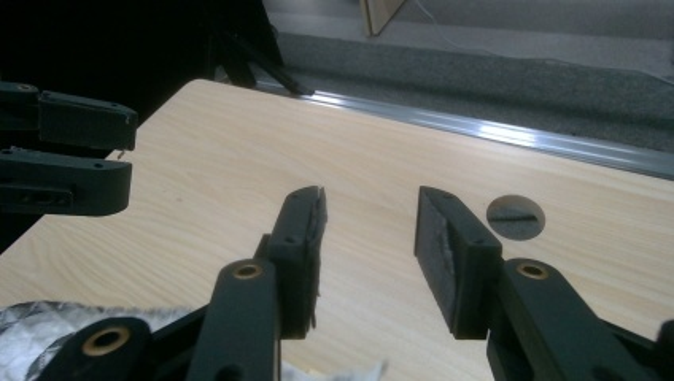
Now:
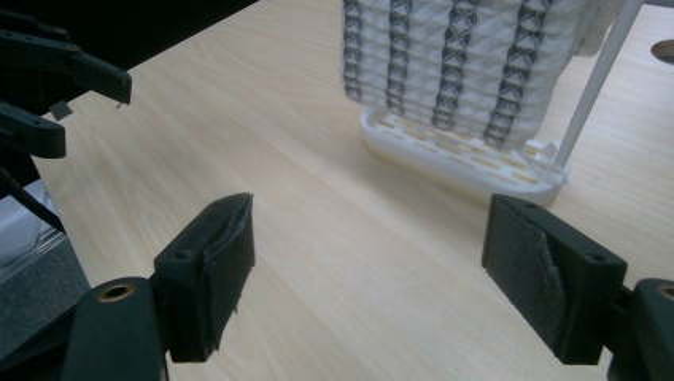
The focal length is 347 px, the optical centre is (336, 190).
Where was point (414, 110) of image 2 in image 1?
out of view
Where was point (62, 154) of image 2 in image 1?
moved
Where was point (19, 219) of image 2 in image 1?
out of view
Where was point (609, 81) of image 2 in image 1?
hidden
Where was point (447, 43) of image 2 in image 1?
out of view
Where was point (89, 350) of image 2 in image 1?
on the gripper
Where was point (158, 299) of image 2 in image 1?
on the gripper
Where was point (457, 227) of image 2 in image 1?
out of view
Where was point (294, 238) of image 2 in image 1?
out of view
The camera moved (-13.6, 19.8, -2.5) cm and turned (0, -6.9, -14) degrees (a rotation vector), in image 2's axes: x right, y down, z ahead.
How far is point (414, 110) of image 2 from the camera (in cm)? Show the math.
Same point in image 1: out of view, so can't triangulate
Depth: about 23.6 cm
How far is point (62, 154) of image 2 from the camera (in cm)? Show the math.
Same point in image 1: it moved, so can't triangulate
Depth: about 19.8 cm
